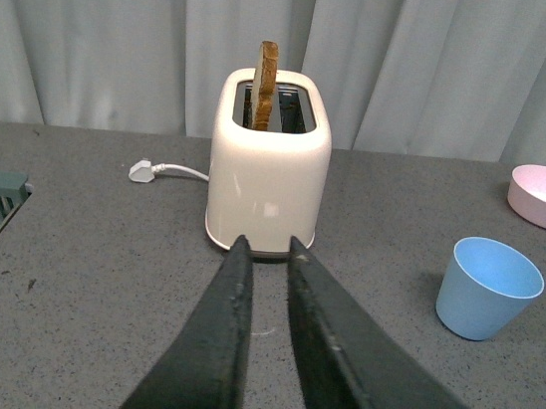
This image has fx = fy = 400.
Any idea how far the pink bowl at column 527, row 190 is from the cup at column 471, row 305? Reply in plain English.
29.7 centimetres
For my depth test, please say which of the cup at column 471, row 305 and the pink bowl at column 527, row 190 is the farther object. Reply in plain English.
The pink bowl, by depth.
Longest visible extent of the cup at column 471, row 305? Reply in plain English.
Roughly 10.2 centimetres at its longest.
